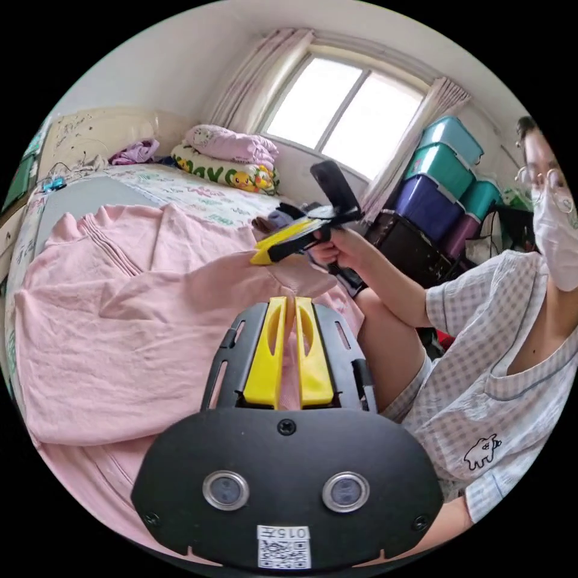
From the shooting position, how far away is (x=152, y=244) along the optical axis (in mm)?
301

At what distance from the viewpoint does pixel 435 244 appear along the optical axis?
95.7cm

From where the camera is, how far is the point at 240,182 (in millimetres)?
1174

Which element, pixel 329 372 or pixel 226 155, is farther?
pixel 226 155

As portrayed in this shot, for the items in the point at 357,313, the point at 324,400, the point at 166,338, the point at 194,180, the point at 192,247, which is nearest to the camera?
the point at 324,400

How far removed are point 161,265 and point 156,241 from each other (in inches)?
4.18

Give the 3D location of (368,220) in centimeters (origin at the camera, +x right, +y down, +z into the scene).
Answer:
(71.9, -69.8, 142.7)

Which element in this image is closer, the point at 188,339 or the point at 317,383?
the point at 317,383

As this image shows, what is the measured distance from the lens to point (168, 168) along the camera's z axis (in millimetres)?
1051

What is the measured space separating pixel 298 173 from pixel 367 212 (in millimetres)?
894

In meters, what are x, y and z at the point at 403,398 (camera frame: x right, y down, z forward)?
(0.322, 0.301, 0.370)

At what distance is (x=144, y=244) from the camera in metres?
0.290

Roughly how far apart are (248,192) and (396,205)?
128.1 cm

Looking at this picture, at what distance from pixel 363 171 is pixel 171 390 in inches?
88.82

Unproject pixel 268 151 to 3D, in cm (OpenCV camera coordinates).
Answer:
(-23.8, -138.3, 128.3)

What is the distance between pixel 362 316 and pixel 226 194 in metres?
1.050

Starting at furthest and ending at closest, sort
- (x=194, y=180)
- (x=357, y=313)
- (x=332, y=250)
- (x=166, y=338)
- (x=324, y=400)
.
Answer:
(x=194, y=180) → (x=357, y=313) → (x=332, y=250) → (x=166, y=338) → (x=324, y=400)

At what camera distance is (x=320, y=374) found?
7.0cm

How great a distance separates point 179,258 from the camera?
11.83 inches

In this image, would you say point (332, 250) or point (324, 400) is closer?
point (324, 400)

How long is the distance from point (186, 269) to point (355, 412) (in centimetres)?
34.0

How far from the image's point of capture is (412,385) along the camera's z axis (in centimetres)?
36.6

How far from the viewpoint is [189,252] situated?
327 millimetres
